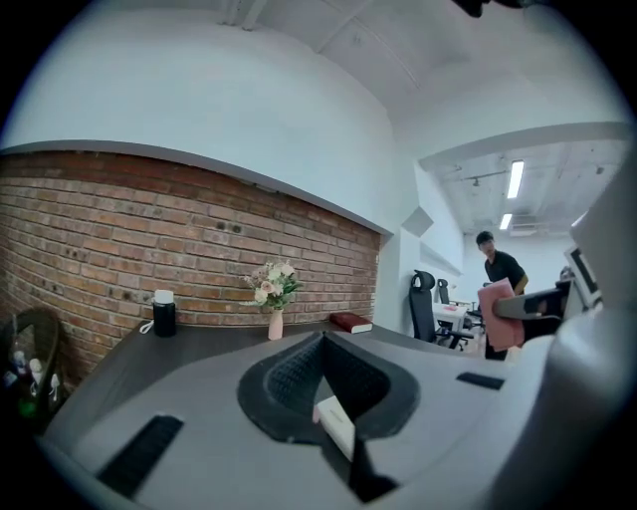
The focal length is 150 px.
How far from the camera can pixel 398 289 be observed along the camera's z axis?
41.01 inches

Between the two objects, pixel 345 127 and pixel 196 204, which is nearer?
pixel 196 204

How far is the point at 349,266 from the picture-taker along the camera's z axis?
3.353 ft

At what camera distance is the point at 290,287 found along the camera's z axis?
59.9 cm

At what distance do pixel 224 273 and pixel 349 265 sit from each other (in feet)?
2.491

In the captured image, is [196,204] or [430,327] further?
[430,327]

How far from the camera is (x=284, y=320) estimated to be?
2.424ft

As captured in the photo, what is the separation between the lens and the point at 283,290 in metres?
0.535

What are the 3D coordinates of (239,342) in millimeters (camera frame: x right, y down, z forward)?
(-308, 324, 477)

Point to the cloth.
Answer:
(495, 314)

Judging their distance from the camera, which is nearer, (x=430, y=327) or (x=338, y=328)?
(x=338, y=328)

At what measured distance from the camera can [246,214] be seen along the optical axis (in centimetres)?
64.5

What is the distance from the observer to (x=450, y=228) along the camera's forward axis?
2580mm

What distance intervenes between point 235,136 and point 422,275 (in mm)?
1432

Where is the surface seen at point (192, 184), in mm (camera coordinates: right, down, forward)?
(-562, -313, 498)

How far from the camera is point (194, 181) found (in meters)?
0.501

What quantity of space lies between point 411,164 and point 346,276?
1099 millimetres

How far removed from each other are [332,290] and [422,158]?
1384 mm
